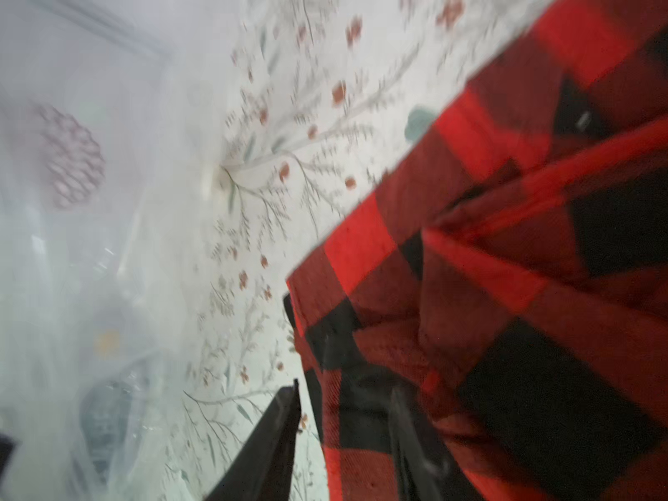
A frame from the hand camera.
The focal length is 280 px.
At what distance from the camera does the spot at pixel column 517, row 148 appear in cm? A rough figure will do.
10

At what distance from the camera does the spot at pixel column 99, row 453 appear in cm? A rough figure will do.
44

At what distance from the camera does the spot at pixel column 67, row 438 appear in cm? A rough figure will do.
43

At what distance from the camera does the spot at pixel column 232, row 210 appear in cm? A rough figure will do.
31

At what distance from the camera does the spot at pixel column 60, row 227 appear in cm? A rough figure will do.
52

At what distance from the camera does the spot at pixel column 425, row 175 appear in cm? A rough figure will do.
12

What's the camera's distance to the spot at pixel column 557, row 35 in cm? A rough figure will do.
9

